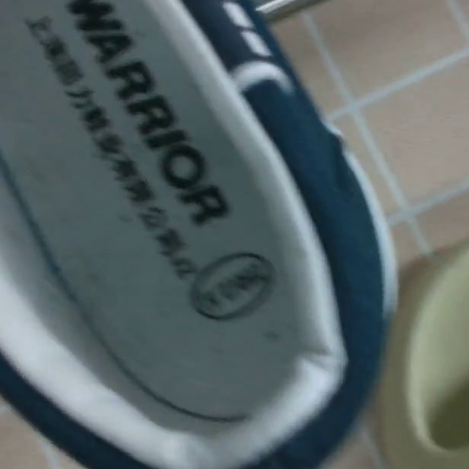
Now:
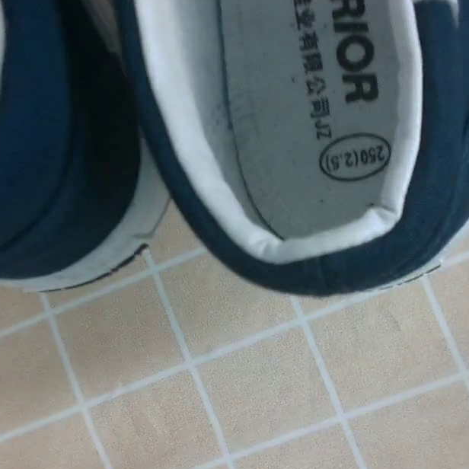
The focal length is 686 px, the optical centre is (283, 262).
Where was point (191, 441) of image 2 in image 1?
out of view
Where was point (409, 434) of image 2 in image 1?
out of view
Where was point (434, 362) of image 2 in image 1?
out of view
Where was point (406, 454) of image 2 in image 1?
out of view
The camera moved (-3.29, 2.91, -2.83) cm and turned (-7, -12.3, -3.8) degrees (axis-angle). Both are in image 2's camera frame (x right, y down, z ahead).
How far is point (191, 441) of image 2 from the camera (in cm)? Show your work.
Match in image 1: out of view, so can't triangulate
Estimated depth ≈ 26.8 cm
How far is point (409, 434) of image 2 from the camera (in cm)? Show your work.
Match in image 1: out of view, so can't triangulate
Estimated depth ≈ 25.2 cm
